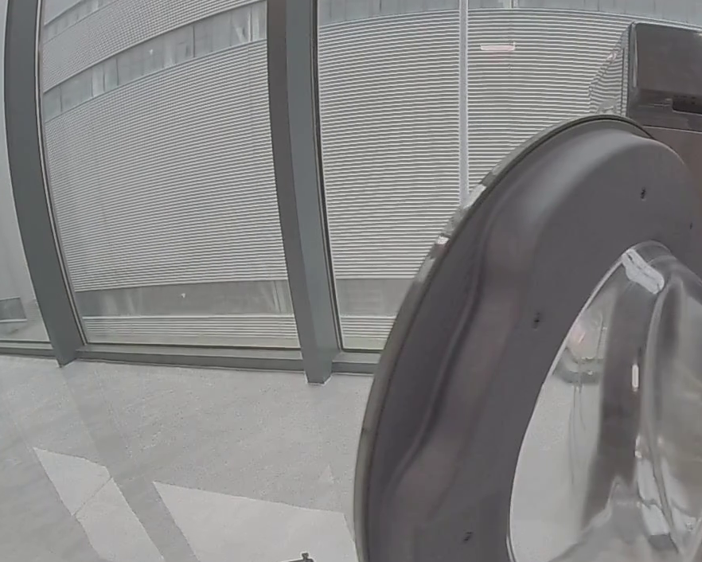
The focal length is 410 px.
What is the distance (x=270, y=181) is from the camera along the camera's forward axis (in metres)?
1.427

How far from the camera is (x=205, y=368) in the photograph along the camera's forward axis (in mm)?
1688

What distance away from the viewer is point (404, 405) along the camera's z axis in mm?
175

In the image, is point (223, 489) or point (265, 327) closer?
point (223, 489)

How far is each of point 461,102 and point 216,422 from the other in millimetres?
1191

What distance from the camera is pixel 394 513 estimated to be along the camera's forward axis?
0.564ft

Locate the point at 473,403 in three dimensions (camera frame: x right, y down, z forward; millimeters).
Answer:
(52, 53, 170)

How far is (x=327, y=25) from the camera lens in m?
1.237

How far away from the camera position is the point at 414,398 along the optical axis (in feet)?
0.583

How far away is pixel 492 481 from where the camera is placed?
0.184 m

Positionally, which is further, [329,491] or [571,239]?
[329,491]

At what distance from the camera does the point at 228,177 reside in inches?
58.52

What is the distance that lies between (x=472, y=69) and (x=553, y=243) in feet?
3.700

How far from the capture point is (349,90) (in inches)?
49.75

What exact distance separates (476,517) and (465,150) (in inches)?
45.14

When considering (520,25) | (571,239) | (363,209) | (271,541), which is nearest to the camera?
(571,239)

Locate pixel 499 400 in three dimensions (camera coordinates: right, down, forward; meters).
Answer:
(0.065, 0.054, 0.174)

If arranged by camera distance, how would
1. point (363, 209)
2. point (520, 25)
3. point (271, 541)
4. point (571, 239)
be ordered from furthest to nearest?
1. point (363, 209)
2. point (520, 25)
3. point (271, 541)
4. point (571, 239)

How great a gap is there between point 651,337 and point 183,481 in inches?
44.43

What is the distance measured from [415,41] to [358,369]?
3.444 feet

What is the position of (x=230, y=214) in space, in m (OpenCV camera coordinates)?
(-0.427, -0.235, 1.527)

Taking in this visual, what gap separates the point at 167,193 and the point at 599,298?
166.7 centimetres

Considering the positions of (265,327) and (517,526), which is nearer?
(517,526)
